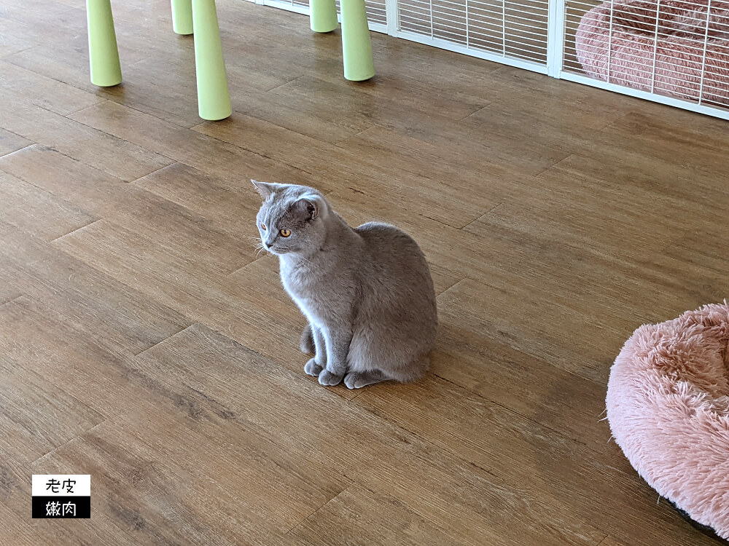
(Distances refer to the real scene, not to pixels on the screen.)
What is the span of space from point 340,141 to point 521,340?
989 mm

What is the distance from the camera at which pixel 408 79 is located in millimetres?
2693

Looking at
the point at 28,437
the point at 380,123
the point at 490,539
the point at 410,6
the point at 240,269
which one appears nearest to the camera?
the point at 490,539

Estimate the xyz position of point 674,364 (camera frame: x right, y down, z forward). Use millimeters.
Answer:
(501, 148, 1362)

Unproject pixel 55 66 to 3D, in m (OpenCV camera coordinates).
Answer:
(-1.09, -0.73, 2.99)

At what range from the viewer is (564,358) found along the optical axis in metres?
1.56

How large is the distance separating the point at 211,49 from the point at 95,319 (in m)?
1.03

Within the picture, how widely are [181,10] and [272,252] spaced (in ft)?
6.80

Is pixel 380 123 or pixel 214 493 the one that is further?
pixel 380 123

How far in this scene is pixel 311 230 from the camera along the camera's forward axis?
1.36 meters

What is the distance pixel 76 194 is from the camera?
2.21 m

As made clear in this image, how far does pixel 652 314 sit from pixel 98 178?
1463 millimetres

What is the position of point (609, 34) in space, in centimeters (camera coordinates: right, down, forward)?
(71, -69, 244)

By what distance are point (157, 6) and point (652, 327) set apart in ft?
9.05

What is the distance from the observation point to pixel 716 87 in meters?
2.29

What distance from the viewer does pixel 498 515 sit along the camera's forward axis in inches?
49.8

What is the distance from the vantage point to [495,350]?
1.59 m

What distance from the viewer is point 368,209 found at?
206 cm

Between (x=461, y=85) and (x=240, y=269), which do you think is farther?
(x=461, y=85)

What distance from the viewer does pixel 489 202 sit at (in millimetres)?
2061

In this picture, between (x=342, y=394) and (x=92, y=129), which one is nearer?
(x=342, y=394)

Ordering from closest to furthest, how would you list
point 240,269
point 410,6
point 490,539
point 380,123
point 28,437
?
point 490,539 → point 28,437 → point 240,269 → point 380,123 → point 410,6

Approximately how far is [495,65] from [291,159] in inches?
33.8
